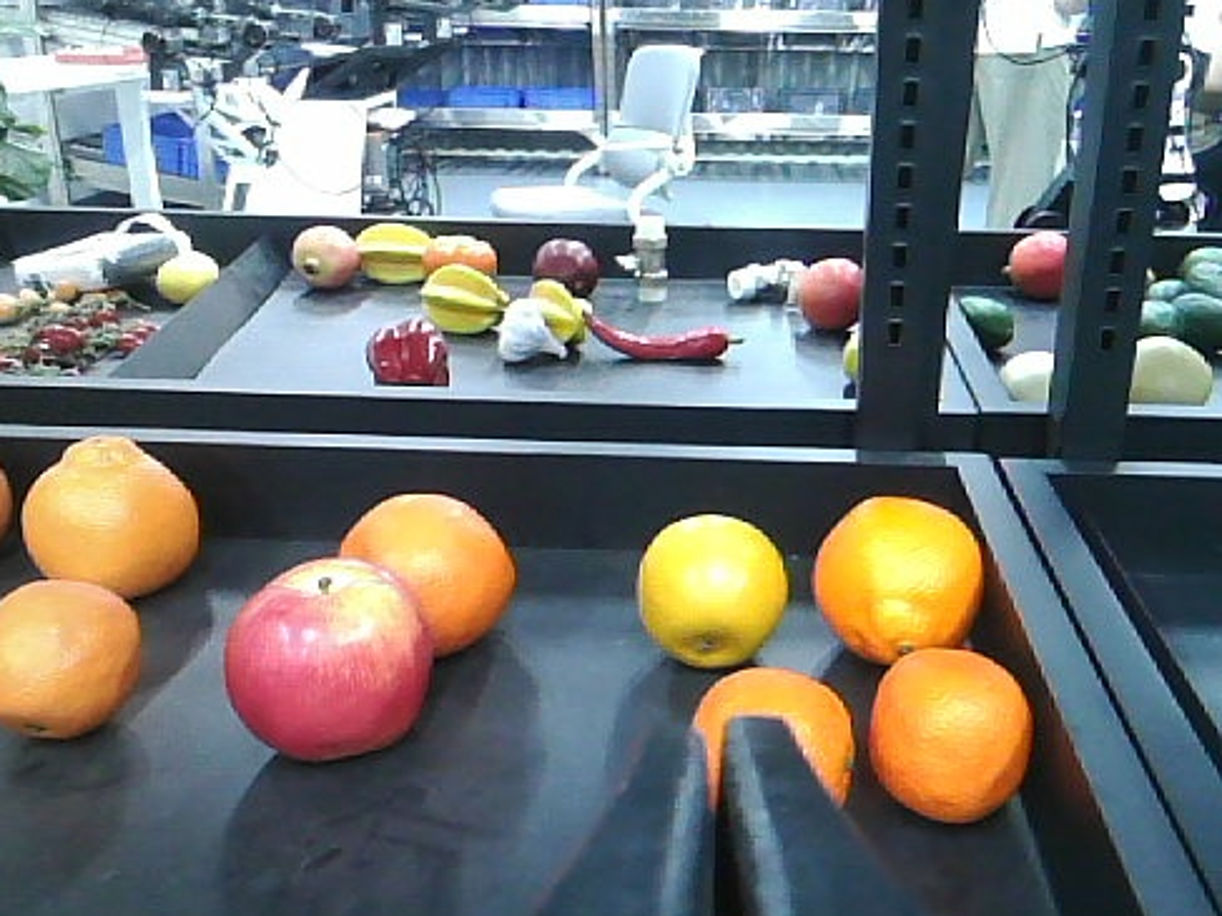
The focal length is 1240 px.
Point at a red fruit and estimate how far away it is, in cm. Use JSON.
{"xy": [1035, 269], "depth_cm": 148.4}
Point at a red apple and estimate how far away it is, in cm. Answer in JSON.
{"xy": [327, 648], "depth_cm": 56.6}
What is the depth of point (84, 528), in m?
0.719
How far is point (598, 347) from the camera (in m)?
1.313
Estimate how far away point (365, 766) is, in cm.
60.3
